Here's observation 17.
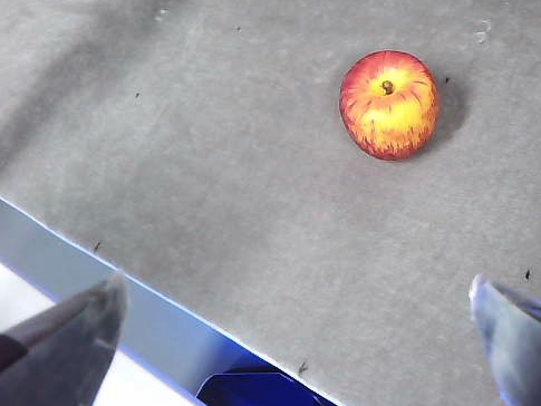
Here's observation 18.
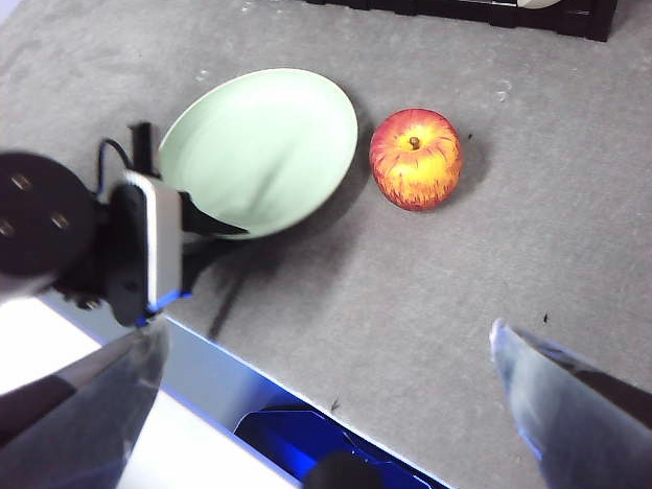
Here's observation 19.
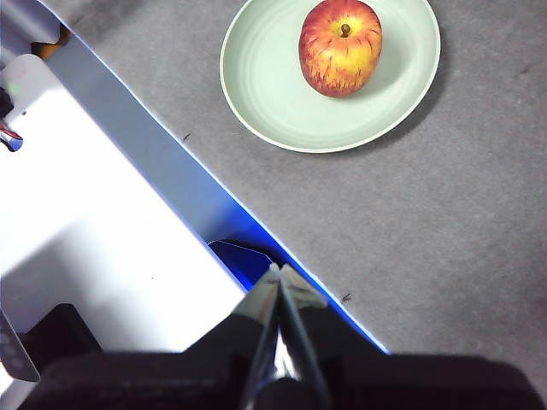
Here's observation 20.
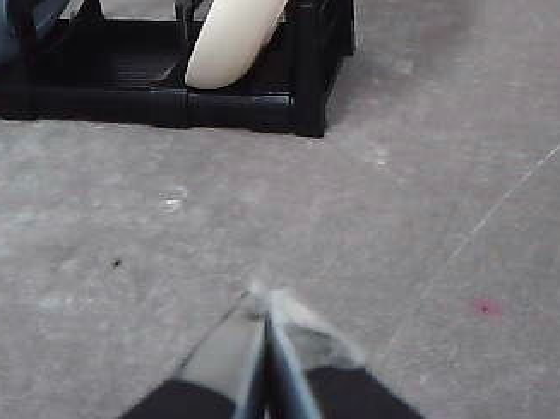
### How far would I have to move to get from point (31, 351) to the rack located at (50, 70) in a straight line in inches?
9.0 inches.

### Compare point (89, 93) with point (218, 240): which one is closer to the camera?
Point (218, 240).

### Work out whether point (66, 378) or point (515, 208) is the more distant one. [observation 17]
Point (515, 208).

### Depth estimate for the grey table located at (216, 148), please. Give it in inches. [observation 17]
17.7 inches.

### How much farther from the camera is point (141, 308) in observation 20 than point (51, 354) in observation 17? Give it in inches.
8.7 inches.

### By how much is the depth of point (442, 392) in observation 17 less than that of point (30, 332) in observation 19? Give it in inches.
2.6 inches.

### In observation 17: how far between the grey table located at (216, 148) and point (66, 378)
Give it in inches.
14.0 inches.

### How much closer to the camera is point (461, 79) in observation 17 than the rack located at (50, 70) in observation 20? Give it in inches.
3.5 inches.

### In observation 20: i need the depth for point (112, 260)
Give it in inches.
13.7 inches.

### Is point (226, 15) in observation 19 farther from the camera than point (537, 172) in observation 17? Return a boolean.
True

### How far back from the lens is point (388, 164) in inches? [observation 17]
15.2 inches.

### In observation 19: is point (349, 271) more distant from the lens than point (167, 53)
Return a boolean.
False

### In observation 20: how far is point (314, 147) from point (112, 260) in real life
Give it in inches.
5.0 inches.

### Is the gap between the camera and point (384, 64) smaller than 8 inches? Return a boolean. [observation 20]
False

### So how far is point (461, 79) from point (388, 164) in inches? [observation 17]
3.6 inches.

